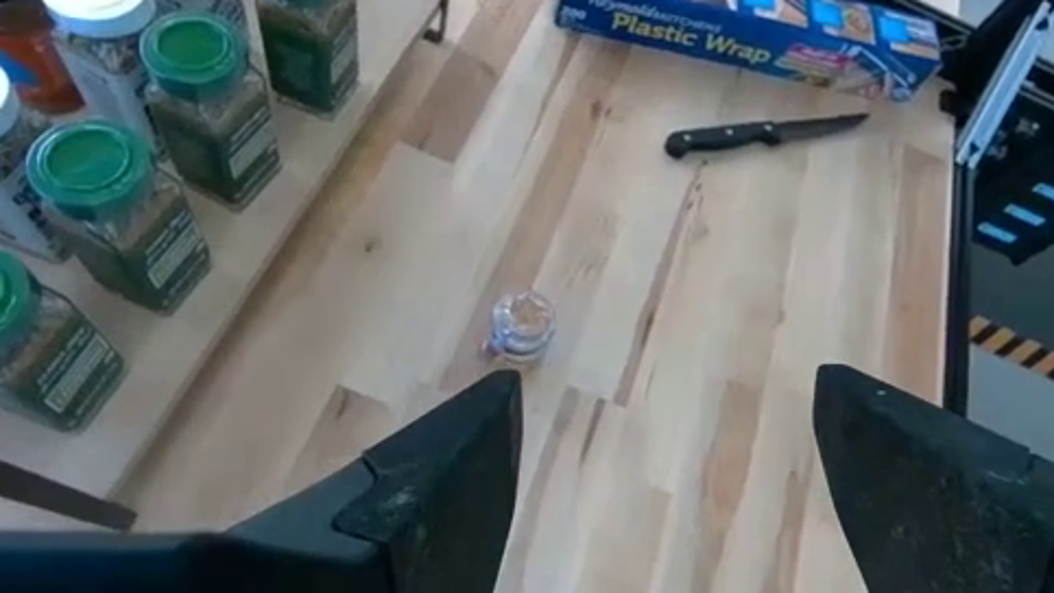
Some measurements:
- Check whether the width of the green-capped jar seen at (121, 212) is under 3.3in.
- yes
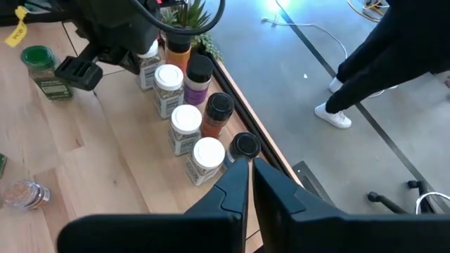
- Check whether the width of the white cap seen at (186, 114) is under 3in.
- yes
